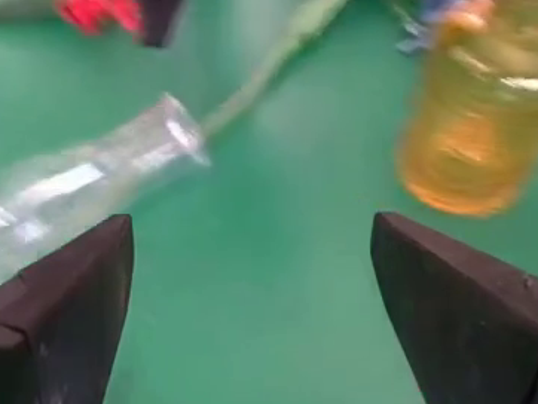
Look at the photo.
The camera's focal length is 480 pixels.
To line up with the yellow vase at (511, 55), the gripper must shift right.
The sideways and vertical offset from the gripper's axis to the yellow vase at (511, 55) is 0.107 meters to the right and 0.028 meters up.
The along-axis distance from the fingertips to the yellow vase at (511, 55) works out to 0.086 meters.
